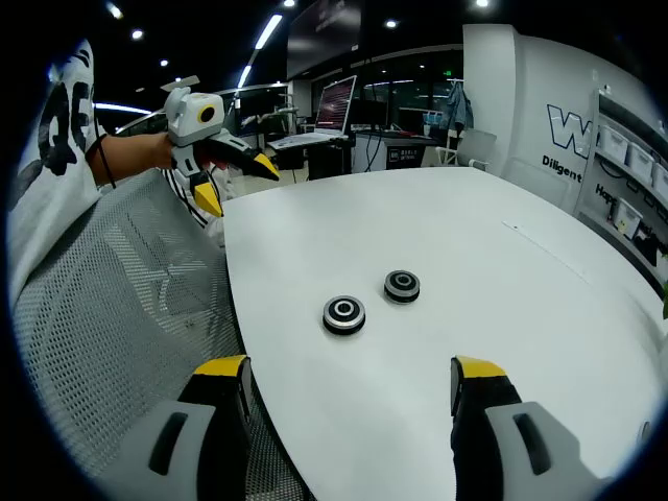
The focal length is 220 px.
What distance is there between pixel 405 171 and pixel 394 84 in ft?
11.776

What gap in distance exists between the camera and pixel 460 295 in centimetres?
25.8

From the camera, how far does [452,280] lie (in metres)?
0.283

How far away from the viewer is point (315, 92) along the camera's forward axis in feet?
13.149

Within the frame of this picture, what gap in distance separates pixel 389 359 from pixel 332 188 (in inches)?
19.28

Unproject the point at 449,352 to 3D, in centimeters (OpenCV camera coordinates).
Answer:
(10.9, 9.9, 19.3)

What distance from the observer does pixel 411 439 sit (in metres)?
0.125

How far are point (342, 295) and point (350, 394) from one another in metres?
0.107

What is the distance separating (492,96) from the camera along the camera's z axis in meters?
1.406

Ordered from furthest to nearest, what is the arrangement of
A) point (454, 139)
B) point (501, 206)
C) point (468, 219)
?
point (454, 139), point (501, 206), point (468, 219)

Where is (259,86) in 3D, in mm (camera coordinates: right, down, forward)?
(-1770, -3599, 3393)

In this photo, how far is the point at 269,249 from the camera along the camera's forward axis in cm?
34.4

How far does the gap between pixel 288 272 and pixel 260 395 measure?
171 mm

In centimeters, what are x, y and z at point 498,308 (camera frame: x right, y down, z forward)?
(20.6, 6.9, 23.5)

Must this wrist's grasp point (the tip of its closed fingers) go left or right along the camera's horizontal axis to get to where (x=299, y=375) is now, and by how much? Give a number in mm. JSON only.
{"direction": "left", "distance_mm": 44}

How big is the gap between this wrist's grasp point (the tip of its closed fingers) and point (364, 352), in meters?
0.084

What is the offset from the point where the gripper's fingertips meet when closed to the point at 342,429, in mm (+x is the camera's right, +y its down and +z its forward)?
(-4, 78, 12)

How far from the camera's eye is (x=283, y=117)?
10.001 feet

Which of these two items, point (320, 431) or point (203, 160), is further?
point (203, 160)

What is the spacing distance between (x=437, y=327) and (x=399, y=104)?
13.332 ft

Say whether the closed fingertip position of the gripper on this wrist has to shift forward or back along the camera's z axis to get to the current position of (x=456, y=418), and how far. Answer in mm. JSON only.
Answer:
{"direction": "back", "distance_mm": 59}

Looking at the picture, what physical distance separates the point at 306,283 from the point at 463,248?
0.273 meters

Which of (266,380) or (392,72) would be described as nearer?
(266,380)

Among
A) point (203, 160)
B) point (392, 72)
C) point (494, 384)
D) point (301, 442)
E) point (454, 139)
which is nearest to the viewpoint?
point (494, 384)

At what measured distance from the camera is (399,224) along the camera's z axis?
0.415 m

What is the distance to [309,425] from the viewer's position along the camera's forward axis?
5.51 inches

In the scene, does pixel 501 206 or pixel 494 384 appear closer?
pixel 494 384
